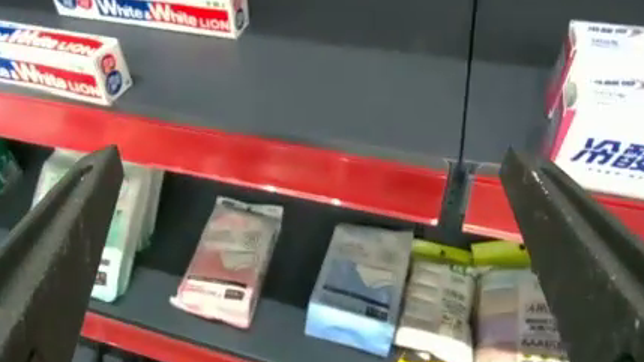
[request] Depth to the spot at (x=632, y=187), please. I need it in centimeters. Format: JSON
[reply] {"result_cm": 31.2}
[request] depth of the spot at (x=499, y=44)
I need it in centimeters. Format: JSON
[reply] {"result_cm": 46.7}
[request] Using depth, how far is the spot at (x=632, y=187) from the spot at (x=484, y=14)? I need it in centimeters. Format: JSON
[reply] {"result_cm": 26.4}
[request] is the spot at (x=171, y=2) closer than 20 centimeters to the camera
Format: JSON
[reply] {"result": false}
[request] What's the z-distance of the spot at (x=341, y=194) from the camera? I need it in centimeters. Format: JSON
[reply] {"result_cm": 35.7}
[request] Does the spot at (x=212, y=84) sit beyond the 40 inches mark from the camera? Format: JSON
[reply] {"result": false}
